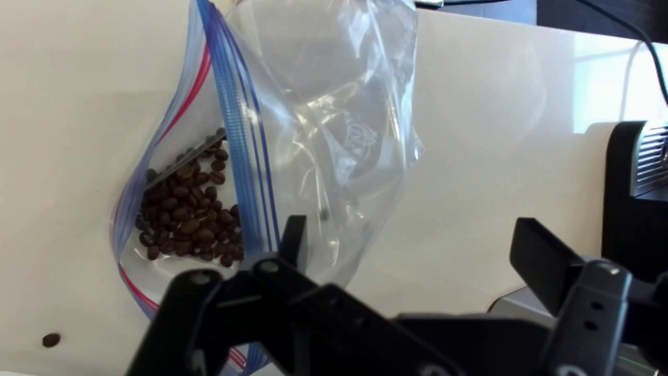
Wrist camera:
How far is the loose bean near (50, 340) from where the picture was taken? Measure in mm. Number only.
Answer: 217
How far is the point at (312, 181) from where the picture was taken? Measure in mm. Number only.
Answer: 194
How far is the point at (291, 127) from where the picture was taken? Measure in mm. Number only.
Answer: 194
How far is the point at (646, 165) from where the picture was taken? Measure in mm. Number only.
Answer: 652
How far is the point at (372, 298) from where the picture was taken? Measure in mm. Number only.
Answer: 363
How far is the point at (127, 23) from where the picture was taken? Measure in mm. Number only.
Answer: 225
